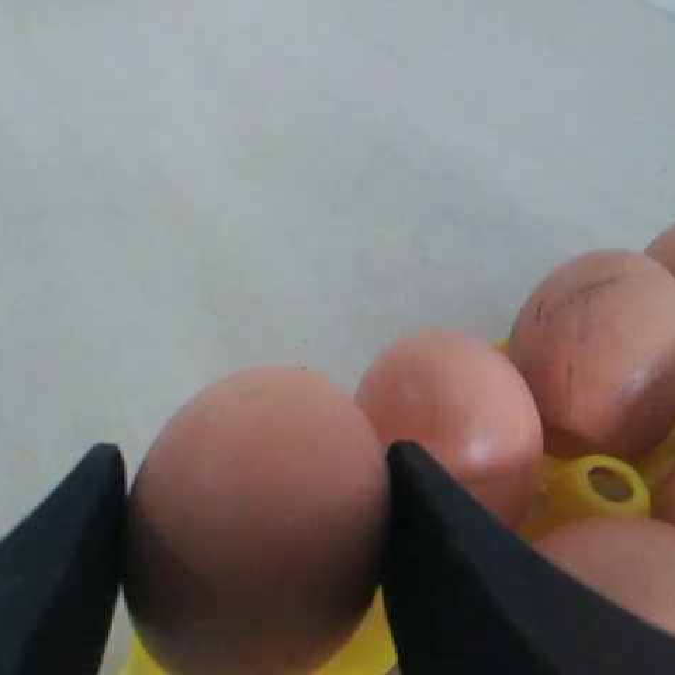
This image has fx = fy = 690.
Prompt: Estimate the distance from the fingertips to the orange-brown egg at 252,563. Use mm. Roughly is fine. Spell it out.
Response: Thirty-three millimetres.

